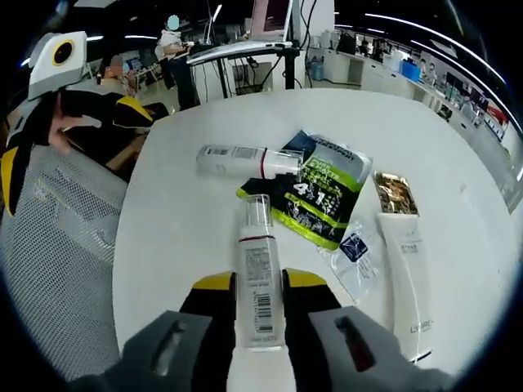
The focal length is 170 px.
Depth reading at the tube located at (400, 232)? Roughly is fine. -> ~13 cm
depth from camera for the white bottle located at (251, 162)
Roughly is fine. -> ~17 cm
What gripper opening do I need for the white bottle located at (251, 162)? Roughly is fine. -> ~3 cm
